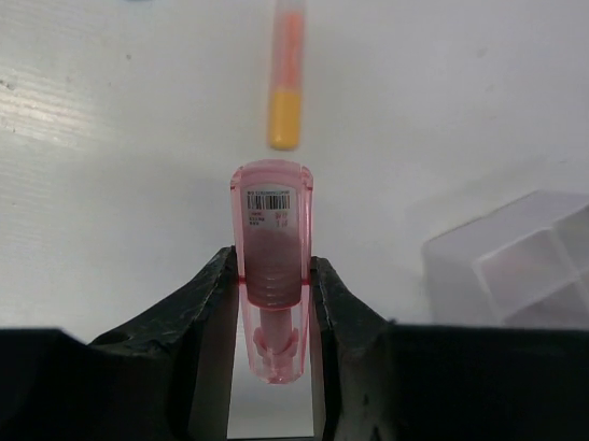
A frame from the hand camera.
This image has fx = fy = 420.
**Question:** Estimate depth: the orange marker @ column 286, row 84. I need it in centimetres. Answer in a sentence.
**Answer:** The orange marker @ column 286, row 84 is at a depth of 32.1 cm.

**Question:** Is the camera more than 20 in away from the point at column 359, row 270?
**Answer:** No.

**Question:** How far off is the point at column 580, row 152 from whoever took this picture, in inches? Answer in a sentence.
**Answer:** The depth of the point at column 580, row 152 is 19.9 in.

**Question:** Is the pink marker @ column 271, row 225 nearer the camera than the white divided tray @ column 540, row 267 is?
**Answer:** Yes.

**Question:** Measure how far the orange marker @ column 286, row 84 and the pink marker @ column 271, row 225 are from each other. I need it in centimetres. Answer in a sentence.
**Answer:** From the orange marker @ column 286, row 84 to the pink marker @ column 271, row 225 it is 21.2 cm.

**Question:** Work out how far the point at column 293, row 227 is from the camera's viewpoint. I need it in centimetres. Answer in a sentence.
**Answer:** From where the picture was taken, the point at column 293, row 227 is about 13.7 cm away.

